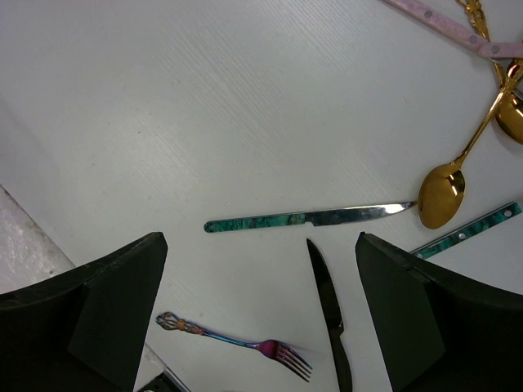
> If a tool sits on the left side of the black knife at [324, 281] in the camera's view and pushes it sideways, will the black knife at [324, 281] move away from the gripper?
Yes
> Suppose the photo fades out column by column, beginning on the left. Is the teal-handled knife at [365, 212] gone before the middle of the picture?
No
